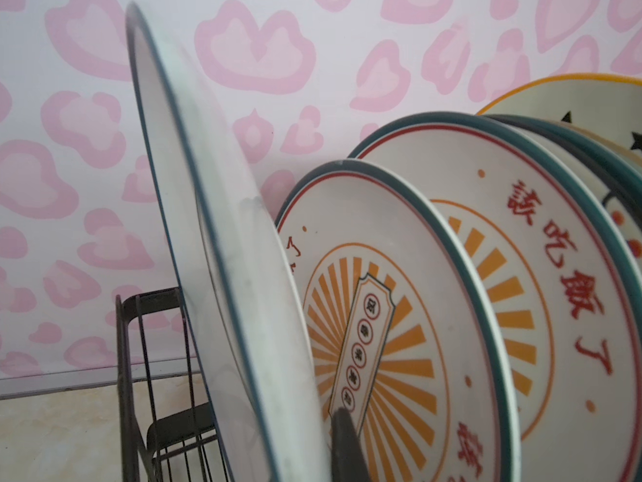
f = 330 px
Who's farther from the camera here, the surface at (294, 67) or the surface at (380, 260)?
the surface at (294, 67)
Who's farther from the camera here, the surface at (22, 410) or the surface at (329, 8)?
the surface at (22, 410)
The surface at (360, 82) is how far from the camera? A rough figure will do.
322mm
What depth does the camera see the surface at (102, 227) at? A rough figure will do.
331mm
